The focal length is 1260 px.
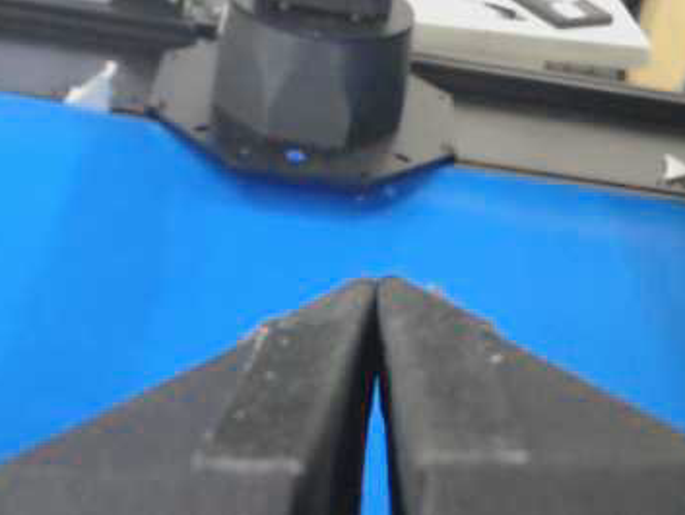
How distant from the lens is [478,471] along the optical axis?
94 mm

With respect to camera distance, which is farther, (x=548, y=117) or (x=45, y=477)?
(x=548, y=117)

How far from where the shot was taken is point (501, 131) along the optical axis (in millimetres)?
836

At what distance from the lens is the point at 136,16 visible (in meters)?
0.885

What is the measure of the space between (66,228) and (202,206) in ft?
0.237

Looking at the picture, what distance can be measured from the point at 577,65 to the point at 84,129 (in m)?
0.536

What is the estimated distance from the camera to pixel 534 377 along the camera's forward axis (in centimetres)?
11.4

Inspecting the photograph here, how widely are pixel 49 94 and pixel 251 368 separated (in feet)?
2.358

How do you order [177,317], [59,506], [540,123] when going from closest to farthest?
[59,506] → [177,317] → [540,123]

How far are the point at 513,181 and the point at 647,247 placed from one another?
0.305 feet

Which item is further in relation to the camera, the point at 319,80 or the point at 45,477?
the point at 319,80

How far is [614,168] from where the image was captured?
0.797 metres

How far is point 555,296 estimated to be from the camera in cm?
64.5

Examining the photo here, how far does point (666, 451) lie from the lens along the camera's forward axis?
9.5 centimetres

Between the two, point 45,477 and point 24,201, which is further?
point 24,201

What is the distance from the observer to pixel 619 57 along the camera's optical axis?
1.109m

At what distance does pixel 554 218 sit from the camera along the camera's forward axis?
707 millimetres

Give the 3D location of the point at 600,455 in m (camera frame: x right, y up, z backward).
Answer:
(0.020, -0.015, -0.095)

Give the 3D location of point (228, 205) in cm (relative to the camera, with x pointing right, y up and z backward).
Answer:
(-6.1, 2.8, -67.5)

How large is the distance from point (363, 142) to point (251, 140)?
6.4 centimetres

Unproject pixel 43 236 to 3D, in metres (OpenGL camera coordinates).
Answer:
(-0.148, 0.011, -0.632)

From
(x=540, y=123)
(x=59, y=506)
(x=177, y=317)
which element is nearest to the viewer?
(x=59, y=506)
